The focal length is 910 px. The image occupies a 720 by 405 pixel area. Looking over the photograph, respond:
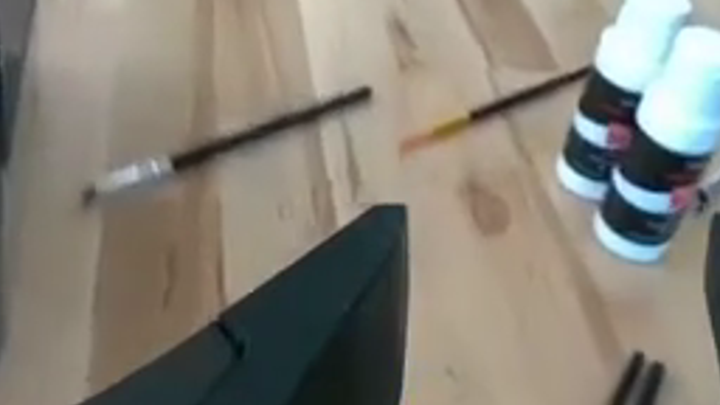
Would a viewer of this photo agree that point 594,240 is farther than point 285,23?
No

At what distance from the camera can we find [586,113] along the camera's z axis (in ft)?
1.253

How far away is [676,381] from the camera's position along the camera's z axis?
0.337 meters

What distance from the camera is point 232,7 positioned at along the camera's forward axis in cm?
47.8

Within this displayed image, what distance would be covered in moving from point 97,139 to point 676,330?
0.248m

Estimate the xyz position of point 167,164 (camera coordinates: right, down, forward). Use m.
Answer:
(-0.077, -0.016, 0.384)

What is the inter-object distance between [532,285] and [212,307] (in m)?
0.123

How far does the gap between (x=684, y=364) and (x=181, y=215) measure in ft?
0.664

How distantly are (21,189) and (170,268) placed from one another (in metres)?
0.070

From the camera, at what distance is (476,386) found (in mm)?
325

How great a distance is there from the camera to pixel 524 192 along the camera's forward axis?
402 millimetres

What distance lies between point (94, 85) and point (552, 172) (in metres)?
0.209

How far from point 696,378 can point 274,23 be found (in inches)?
10.51

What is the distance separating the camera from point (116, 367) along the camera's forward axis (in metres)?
0.316

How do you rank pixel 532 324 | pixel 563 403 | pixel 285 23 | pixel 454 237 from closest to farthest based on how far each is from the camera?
pixel 563 403
pixel 532 324
pixel 454 237
pixel 285 23

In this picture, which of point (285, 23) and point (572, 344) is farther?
point (285, 23)

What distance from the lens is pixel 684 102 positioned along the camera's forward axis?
0.325 metres

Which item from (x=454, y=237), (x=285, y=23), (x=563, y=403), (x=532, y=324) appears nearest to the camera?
(x=563, y=403)

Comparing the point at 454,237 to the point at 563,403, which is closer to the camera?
the point at 563,403

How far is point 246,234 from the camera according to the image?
36.5 cm

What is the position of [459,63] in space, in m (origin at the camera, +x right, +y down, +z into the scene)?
(0.052, -0.072, 0.467)

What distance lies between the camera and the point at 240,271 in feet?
1.152

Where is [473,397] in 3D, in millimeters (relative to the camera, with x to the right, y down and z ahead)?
(41, 67, 322)
